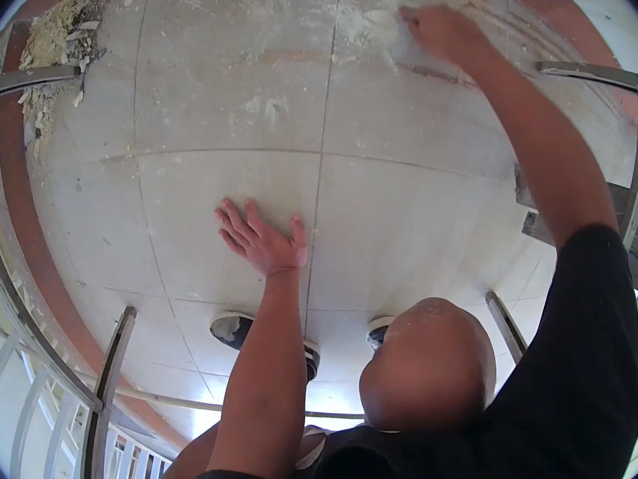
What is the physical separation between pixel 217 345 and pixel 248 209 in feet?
1.197

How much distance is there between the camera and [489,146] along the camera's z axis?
0.345 meters

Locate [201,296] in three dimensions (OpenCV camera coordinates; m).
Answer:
(-0.236, 0.114, 0.465)

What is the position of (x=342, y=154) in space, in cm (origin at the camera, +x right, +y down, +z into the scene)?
(3.4, -12.2, 34.9)

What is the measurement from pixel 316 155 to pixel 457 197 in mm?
257

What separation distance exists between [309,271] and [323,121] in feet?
0.827

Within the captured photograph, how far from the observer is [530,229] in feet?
1.096

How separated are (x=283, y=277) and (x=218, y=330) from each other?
19.1 centimetres

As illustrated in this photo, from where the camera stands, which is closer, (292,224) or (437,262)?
(292,224)

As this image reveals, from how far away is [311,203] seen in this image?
0.384 m

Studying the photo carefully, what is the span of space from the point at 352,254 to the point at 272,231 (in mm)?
149

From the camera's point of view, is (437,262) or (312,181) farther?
(437,262)

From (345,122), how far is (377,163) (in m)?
0.079

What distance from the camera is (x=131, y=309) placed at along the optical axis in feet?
1.510

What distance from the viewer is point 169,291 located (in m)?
0.455

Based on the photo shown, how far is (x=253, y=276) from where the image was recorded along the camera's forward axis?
43.6 centimetres

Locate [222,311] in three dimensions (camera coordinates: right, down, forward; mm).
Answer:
(-200, 147, 485)

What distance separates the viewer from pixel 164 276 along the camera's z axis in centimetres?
43.5

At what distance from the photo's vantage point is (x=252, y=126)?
0.320m

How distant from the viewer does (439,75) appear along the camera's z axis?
11.48 inches
